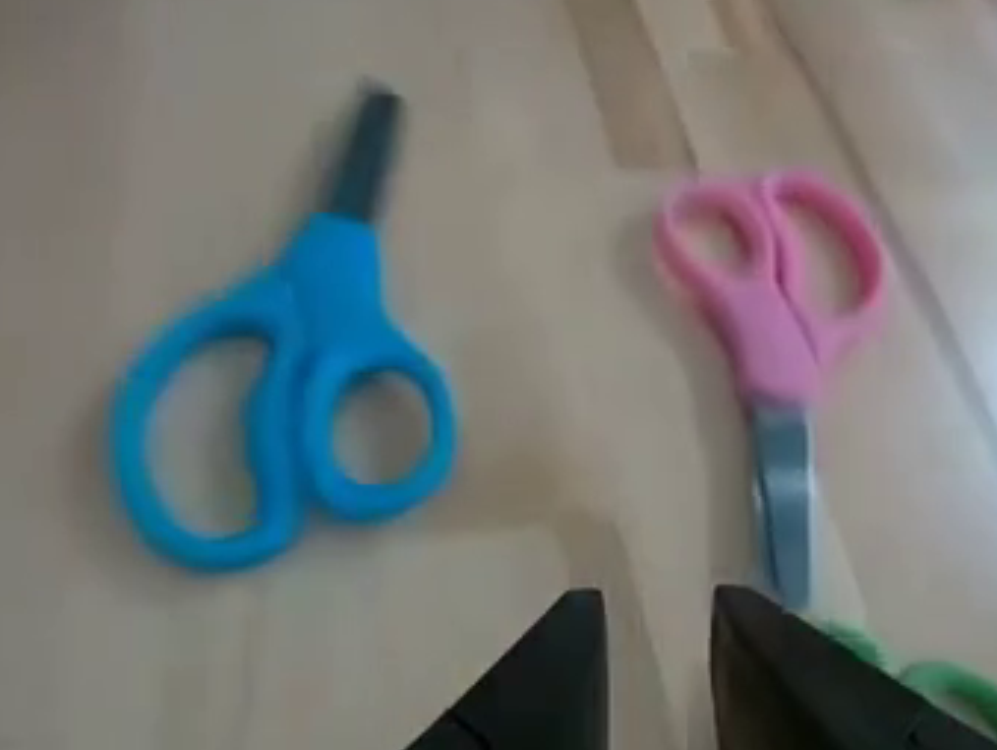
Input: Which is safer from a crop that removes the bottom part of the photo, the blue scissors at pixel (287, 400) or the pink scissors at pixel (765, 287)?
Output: The pink scissors
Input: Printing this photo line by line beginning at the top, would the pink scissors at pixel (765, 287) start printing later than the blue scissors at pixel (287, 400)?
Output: No
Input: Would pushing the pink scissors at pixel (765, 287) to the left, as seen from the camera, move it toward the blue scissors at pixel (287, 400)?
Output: Yes
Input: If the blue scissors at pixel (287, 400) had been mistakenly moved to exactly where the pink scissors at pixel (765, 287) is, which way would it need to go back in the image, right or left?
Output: Left
